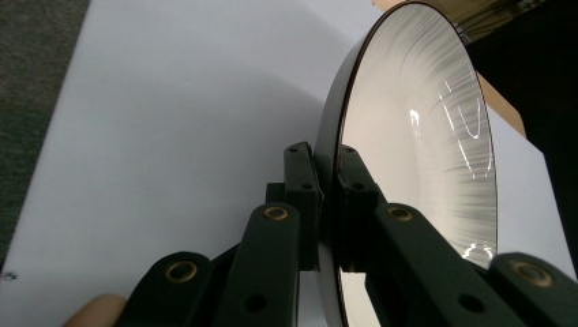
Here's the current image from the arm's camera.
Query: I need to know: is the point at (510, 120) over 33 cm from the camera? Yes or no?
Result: Yes
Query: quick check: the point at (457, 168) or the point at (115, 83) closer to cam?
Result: The point at (115, 83)
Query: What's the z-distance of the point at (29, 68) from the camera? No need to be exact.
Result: Approx. 64 cm
